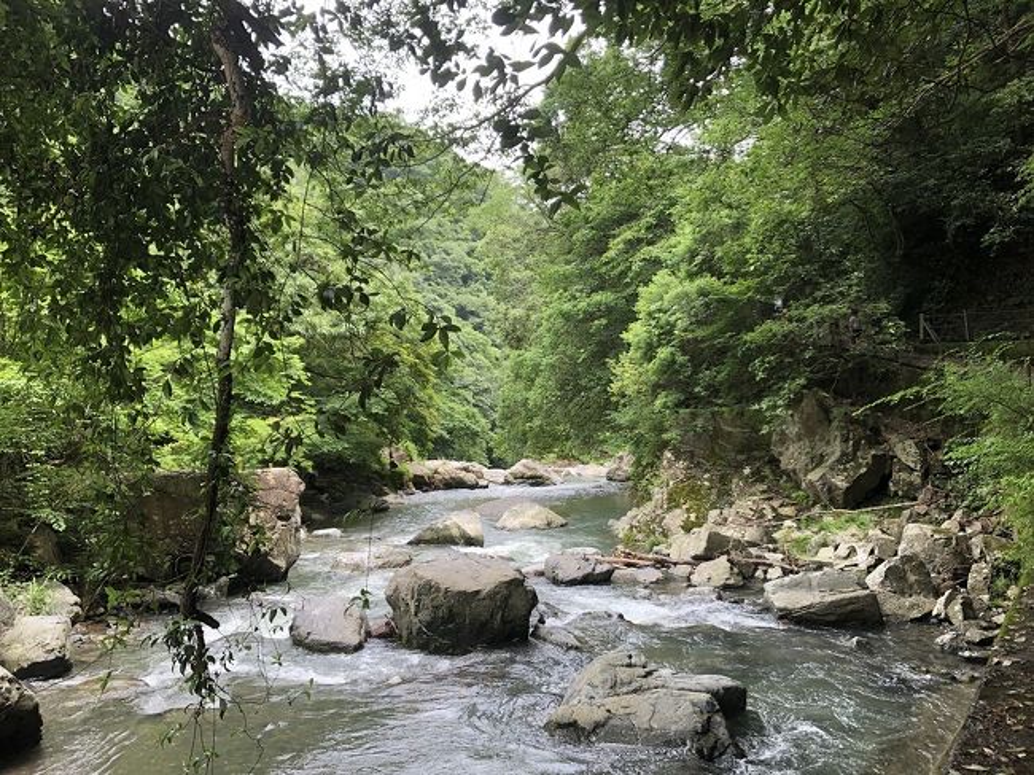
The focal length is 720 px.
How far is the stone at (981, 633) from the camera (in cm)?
757.0
